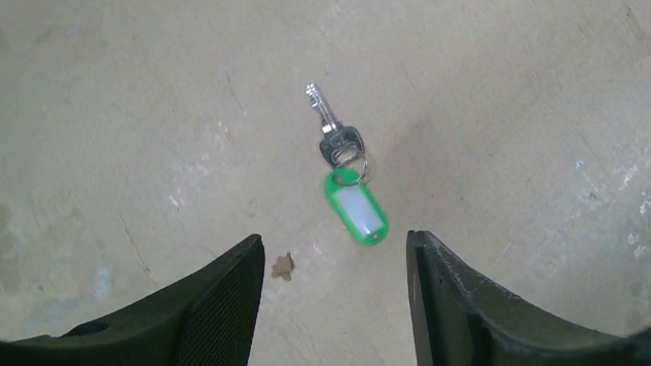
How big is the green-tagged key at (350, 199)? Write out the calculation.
Real span ≈ 4.9 cm
Endpoints: (332, 171), (379, 241)
Span in pixels = √((379 - 332)² + (241 - 171)²) = 84 px
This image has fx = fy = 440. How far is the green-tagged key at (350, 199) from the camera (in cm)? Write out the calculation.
Distance = focal length · real span / span in pixels = 440 · 4.9 / 84 = 25.7 cm
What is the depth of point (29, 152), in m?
0.28
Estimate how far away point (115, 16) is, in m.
0.28
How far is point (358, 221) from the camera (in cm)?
25.3
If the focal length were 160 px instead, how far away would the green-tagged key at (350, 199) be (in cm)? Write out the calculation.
Distance = focal length · real span / span in pixels = 160 · 4.9 / 84 = 9.3 cm
